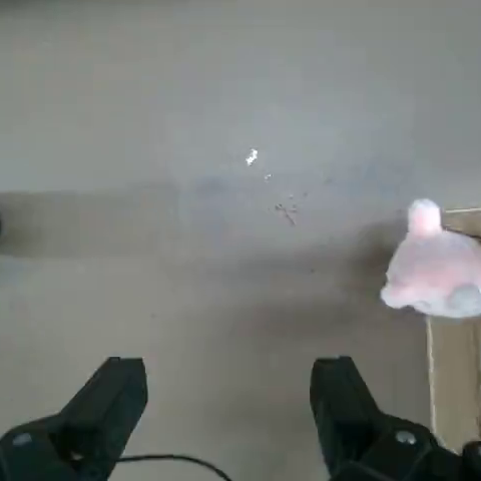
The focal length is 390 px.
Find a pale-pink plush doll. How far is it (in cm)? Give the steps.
Location: (441, 273)
Opposite edges: (420, 311), (480, 244)
Span in the image = √((480 - 420)² + (311 - 244)²) = 90 px
True span ≈ 6.9 cm
Distance = focal length · true span / span in the image = 390 · 6.9 / 90 = 29.9 cm
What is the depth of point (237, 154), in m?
0.54
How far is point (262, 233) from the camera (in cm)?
55.4
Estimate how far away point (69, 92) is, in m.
0.55
